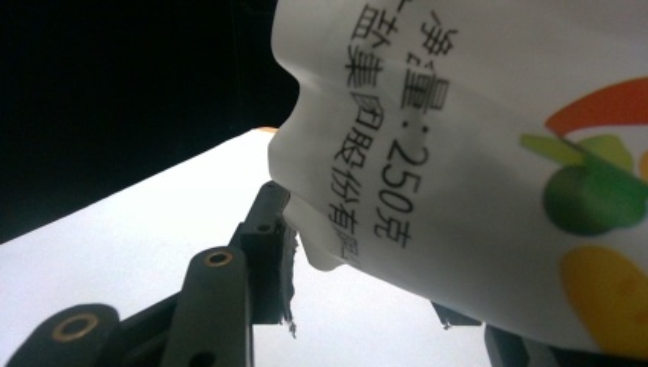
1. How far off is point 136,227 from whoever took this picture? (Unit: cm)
30.4 centimeters
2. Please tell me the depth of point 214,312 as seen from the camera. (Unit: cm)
6.0 centimeters
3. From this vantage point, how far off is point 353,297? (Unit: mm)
239 millimeters
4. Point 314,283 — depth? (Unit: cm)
25.0 centimeters
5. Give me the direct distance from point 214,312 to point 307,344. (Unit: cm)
16.3 centimeters
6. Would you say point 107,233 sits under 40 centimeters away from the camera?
yep
